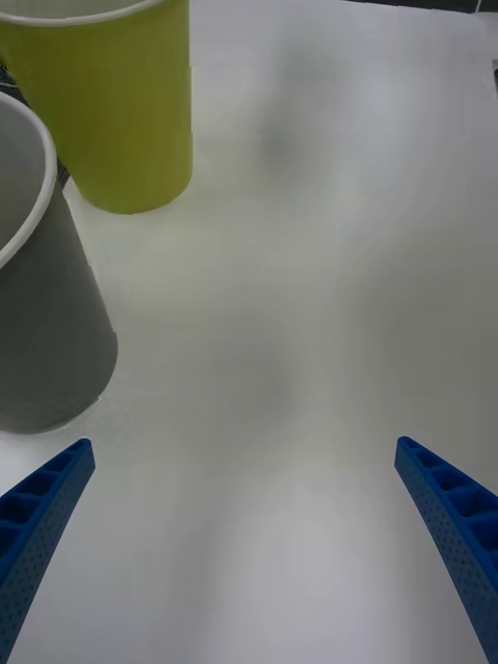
distance camera the spot at pixel (282, 336)
Give it in millimetres.

I'd estimate 443 millimetres.

distance the spot at pixel (36, 333) and the spot at pixel (282, 336)
Give it in millimetres.

Somewhere around 247 millimetres.

What's the distance to the spot at pixel (36, 333) from the camera position, in millimetres?

Looks like 275 millimetres.

